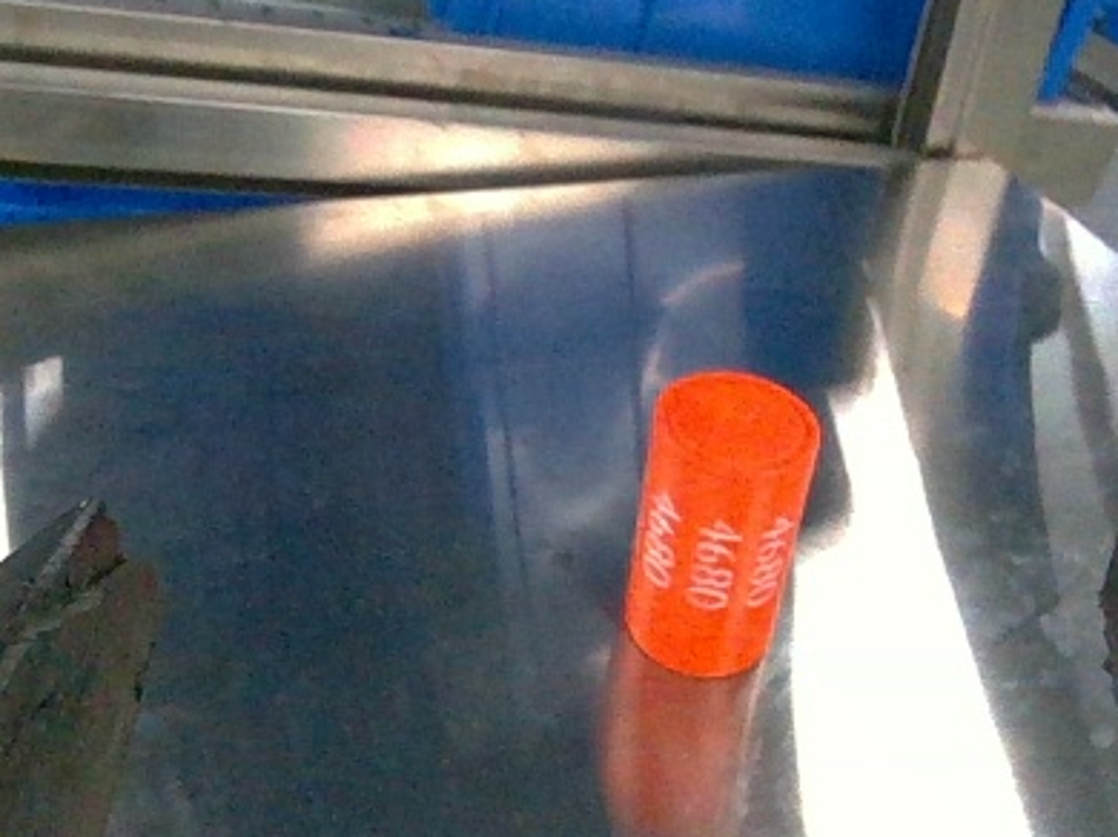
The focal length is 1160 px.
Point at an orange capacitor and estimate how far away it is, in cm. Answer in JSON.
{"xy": [735, 442], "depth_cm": 33.1}
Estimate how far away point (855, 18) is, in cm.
75.0
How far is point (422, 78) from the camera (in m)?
0.656
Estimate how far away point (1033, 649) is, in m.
0.382
